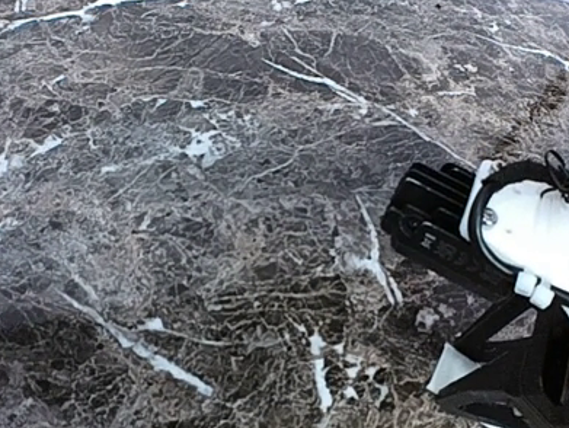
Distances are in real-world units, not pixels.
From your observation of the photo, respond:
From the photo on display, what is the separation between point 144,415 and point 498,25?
1.645 feet

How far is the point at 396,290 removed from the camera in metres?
0.27

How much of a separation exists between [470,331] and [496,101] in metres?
0.24

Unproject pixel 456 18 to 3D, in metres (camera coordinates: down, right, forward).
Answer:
(-0.199, 0.174, 0.462)

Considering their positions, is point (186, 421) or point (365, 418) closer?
point (186, 421)

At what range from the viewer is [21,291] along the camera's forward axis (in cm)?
21.5

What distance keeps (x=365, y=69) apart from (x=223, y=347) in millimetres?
241

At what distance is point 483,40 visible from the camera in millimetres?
453

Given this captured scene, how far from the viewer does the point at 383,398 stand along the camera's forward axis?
0.23 m

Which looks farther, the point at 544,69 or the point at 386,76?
the point at 544,69

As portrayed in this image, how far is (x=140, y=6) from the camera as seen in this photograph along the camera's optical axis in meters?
0.35

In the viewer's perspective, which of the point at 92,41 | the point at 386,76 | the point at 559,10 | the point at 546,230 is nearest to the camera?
the point at 546,230

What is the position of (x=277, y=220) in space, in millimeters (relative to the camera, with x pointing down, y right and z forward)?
(4, -4, 273)

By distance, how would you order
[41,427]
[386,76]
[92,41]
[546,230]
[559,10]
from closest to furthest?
[546,230]
[41,427]
[92,41]
[386,76]
[559,10]

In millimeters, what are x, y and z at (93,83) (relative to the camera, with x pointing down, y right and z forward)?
(-84, -120, 296)

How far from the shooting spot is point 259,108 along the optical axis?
0.32 m

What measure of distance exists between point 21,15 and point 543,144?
42.8 centimetres

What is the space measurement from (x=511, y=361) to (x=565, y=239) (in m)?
0.06

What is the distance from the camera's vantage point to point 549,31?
52.2 cm

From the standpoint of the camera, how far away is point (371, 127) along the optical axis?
333 mm

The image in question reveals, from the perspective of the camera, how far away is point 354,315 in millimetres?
253

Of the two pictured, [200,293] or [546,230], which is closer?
[546,230]

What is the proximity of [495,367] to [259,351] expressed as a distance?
108 mm
